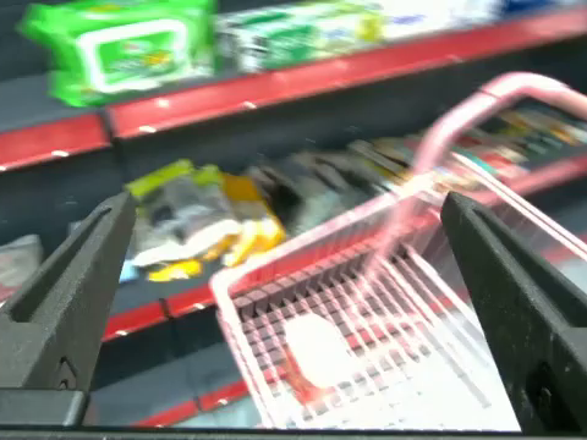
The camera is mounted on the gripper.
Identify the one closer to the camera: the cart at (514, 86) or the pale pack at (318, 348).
The pale pack
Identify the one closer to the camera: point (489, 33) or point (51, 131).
Point (51, 131)
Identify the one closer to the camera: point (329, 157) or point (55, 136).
Point (55, 136)
